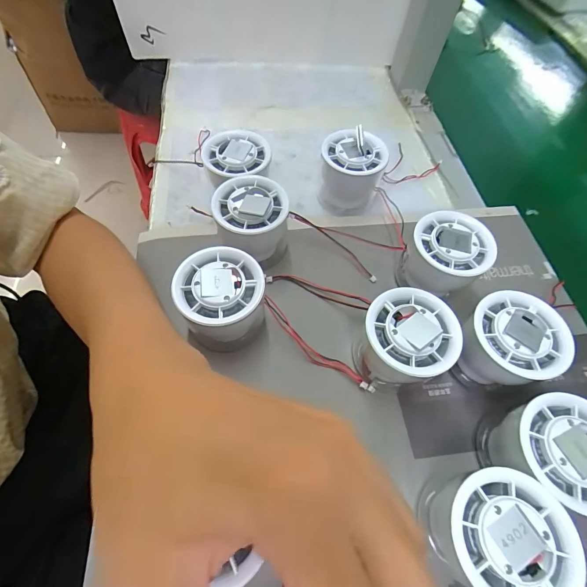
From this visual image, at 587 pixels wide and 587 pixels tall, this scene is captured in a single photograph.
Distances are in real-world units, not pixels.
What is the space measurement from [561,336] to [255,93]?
40.2 centimetres

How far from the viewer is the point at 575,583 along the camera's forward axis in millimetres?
144

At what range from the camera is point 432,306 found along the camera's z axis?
209 millimetres

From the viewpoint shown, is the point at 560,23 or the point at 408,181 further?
the point at 560,23

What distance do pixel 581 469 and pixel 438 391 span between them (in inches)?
3.29

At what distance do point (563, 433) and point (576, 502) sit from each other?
0.03 m

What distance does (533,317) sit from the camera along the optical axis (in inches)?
8.23

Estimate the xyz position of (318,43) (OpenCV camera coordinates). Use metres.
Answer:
(0.033, -0.327, 0.428)

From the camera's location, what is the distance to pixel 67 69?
124.8 cm

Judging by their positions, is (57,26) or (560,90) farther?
(57,26)

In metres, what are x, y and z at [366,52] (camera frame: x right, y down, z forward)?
(0.102, -0.335, 0.454)

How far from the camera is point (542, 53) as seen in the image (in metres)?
0.63

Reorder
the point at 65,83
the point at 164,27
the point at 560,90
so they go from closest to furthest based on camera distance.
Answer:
1. the point at 164,27
2. the point at 560,90
3. the point at 65,83

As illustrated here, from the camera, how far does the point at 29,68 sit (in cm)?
126.5

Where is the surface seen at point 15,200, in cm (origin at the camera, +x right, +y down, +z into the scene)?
(-18.4, -6.1, 21.6)

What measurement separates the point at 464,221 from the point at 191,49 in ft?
1.31

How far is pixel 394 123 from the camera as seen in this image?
1.276ft

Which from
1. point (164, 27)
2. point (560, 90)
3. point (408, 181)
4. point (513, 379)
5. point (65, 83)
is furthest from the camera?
point (65, 83)

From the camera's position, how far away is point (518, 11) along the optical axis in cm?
55.6

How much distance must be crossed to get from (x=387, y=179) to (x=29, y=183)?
0.954ft

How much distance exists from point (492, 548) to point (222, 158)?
29.6cm

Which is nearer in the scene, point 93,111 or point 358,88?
point 358,88

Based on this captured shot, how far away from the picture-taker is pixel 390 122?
390 mm
